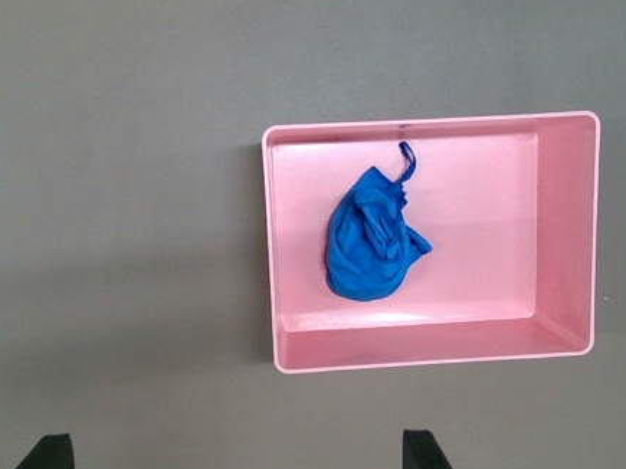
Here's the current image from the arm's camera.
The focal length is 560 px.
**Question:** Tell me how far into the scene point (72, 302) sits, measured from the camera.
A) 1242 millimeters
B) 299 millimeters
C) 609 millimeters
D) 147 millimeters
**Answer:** C

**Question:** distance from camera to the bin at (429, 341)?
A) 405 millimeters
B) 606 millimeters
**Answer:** B

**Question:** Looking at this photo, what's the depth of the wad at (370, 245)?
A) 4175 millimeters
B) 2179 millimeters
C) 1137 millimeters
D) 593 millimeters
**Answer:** D

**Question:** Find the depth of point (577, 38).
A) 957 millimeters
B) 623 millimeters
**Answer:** B

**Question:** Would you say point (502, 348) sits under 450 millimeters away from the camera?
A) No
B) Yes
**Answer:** A

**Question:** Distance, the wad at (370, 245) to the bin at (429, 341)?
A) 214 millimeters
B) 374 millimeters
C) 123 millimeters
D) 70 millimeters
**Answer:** C

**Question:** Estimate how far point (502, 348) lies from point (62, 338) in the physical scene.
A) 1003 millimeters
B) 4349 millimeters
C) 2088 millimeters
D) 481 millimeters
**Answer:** D

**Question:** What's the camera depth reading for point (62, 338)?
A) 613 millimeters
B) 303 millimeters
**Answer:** A

